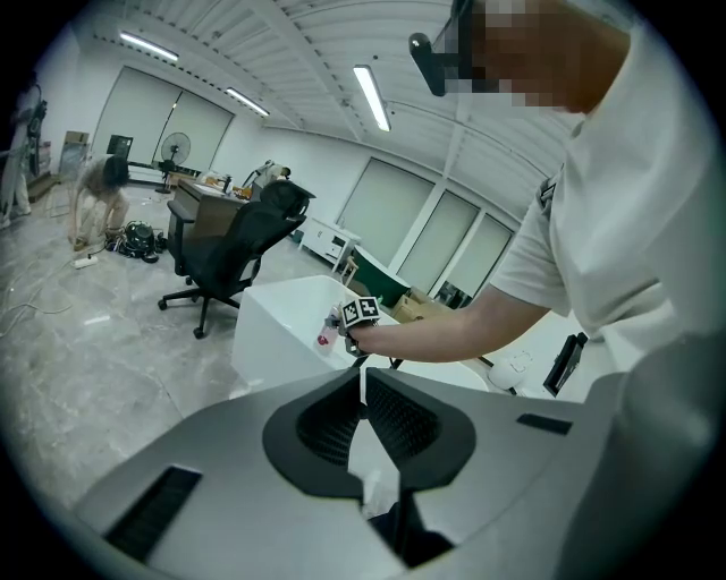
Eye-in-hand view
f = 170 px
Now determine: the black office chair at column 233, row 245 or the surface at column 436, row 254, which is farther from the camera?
surface at column 436, row 254
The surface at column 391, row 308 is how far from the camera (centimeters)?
287.2
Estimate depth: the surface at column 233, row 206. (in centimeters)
123.7
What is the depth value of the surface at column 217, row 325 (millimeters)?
989
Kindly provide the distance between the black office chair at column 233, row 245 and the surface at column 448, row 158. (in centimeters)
299.9
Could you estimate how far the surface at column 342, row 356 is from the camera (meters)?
0.636
